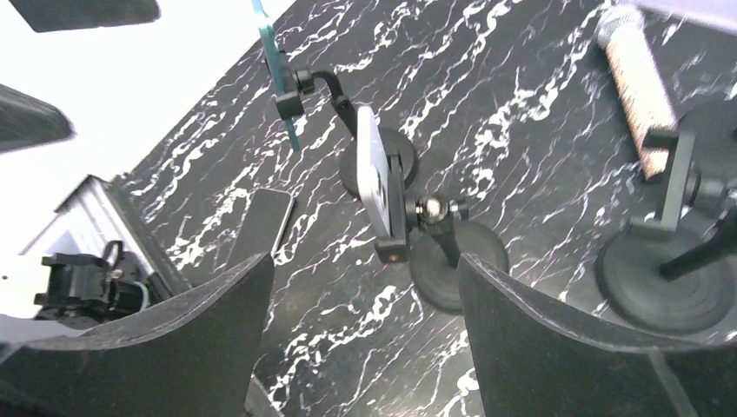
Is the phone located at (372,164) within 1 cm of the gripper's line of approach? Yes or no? No.
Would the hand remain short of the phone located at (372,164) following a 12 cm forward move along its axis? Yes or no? No.
